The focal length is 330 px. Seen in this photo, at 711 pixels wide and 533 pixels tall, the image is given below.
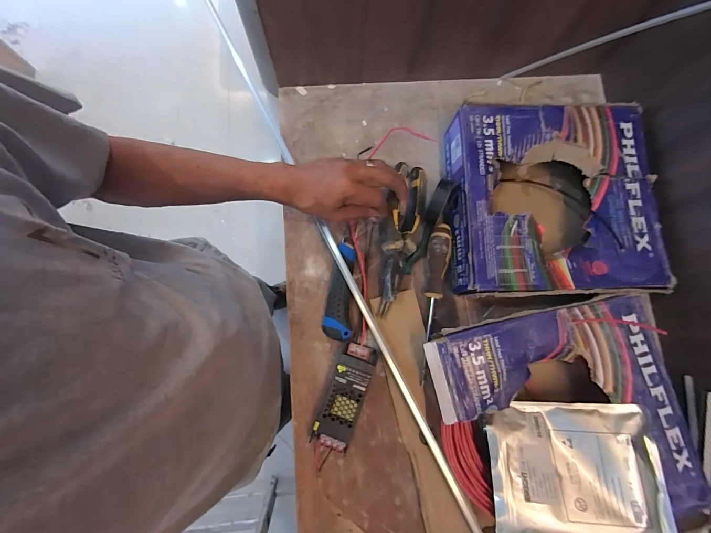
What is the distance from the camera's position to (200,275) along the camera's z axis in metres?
0.480

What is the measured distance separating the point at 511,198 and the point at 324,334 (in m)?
0.357

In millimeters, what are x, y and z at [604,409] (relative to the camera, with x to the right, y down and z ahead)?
(304, 175, 400)

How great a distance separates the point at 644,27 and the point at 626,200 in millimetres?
203

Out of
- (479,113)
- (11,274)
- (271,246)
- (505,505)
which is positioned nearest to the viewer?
(11,274)

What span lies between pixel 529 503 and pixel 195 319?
0.435 metres

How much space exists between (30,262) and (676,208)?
0.679m

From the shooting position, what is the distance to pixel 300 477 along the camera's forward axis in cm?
43.1

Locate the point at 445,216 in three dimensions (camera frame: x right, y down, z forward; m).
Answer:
(0.140, -0.077, 0.510)

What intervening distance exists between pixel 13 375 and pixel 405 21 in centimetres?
55.8

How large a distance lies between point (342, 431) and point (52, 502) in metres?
0.300

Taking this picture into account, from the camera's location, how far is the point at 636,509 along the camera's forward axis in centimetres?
36.1

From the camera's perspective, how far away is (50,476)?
0.567 feet

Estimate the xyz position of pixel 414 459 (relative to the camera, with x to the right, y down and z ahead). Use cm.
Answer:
(7.9, 26.0, 44.1)

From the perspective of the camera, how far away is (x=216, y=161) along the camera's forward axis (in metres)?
0.407

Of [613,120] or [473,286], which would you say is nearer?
[473,286]

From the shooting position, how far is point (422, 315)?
1.569ft

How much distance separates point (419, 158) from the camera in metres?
0.525

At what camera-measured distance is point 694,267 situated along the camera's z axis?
16.74 inches

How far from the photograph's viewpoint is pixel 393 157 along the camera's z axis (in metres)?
0.530

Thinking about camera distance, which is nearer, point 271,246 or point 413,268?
point 413,268

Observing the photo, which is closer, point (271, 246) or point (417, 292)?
point (417, 292)

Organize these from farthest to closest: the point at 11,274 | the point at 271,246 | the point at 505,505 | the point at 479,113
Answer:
the point at 271,246 > the point at 479,113 > the point at 505,505 > the point at 11,274
